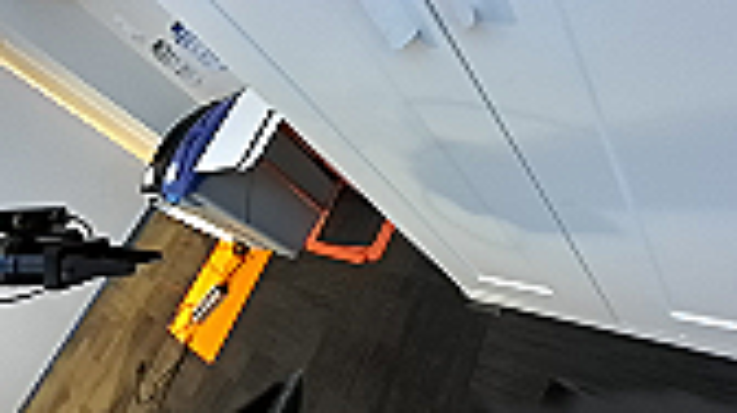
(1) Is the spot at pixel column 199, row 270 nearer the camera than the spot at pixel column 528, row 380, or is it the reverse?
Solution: The spot at pixel column 528, row 380
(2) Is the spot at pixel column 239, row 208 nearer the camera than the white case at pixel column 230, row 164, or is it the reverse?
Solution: The white case at pixel column 230, row 164
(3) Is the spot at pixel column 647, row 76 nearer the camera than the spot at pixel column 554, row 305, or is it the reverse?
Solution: The spot at pixel column 647, row 76
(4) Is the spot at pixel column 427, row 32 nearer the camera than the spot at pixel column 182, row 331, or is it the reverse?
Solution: The spot at pixel column 427, row 32
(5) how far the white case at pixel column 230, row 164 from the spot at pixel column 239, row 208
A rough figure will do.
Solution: 30 cm
